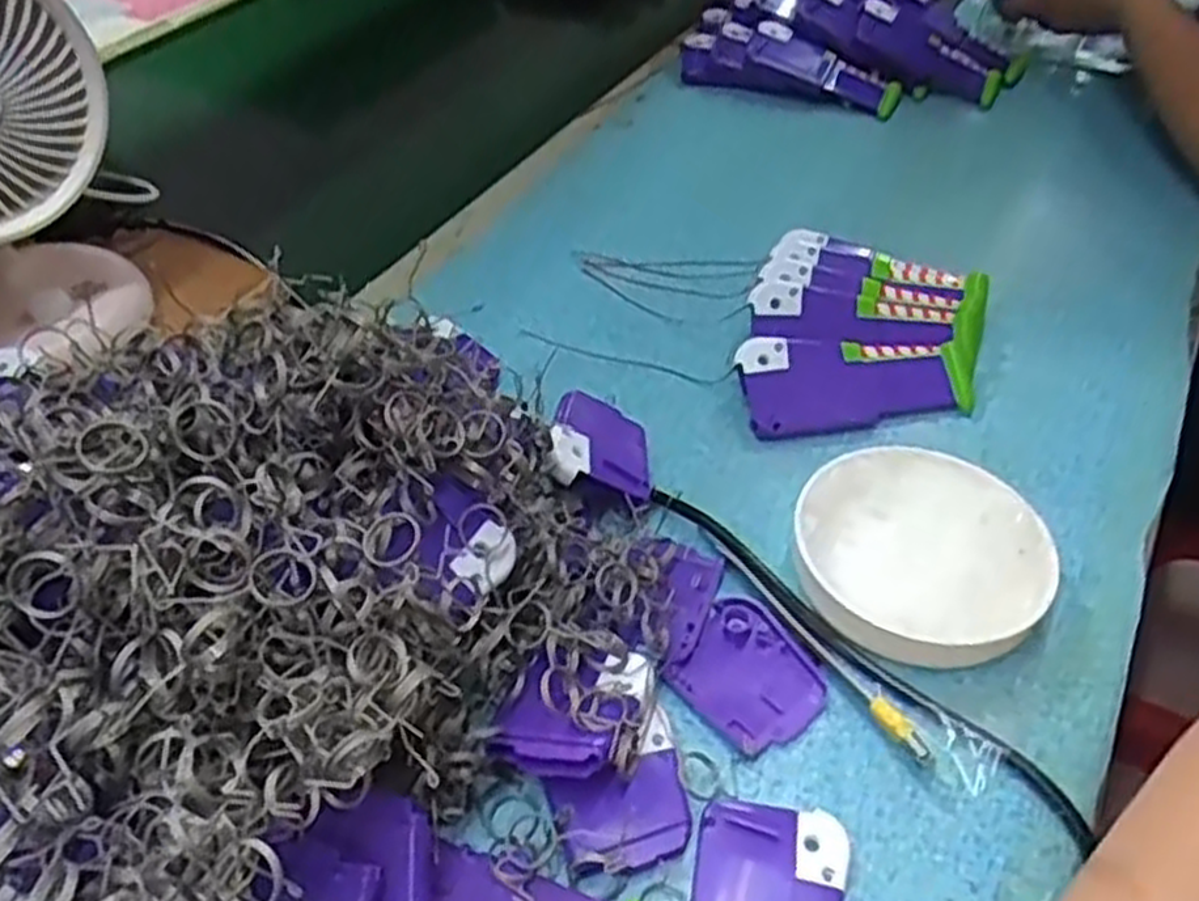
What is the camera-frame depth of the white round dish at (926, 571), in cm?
42.7
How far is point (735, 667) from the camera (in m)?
0.396
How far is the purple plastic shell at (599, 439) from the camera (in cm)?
46.5
